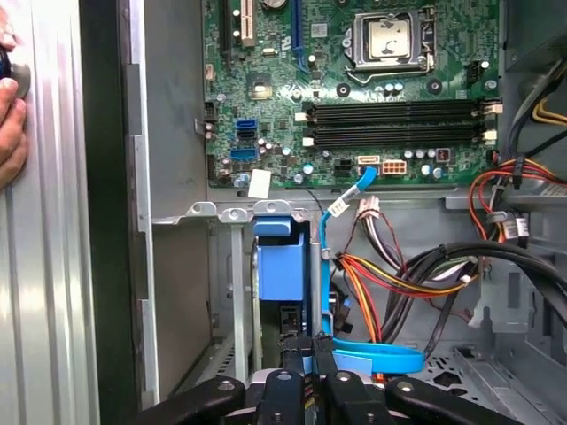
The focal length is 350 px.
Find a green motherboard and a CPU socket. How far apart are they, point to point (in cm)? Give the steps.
Green motherboard: pixel (325, 88), depth ≈ 29.9 cm
CPU socket: pixel (386, 43), depth ≈ 28.7 cm
Difference across the image ≈ 5.9 cm
Depth difference = 29.9 - 28.7 = 1.2 cm
Distance = √(difference across the image² + depth difference²) = √(5.9² + 1.2²) = 6.0 cm
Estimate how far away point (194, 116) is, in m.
0.291
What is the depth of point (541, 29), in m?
0.247
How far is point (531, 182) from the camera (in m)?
0.259
